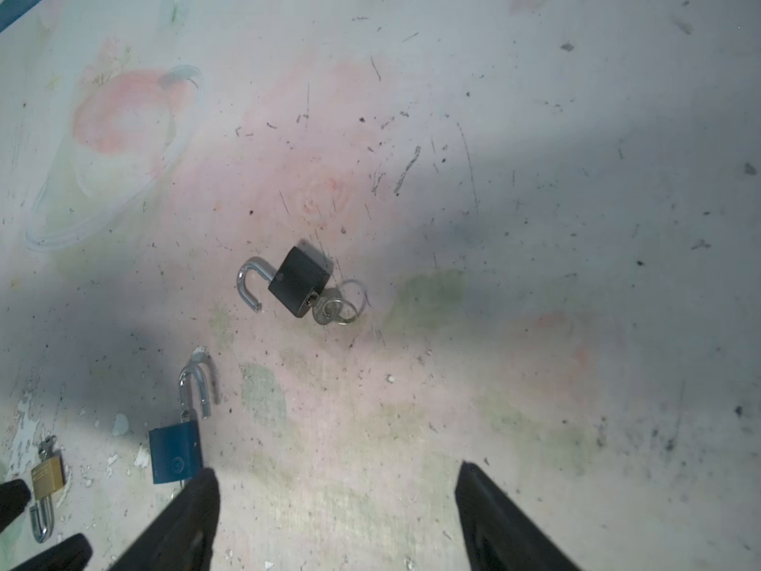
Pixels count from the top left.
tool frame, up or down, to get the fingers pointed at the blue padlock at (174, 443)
down

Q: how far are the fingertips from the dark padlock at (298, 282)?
120 mm

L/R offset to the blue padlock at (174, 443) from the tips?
left by 109 mm

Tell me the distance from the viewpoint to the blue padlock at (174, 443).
224 mm

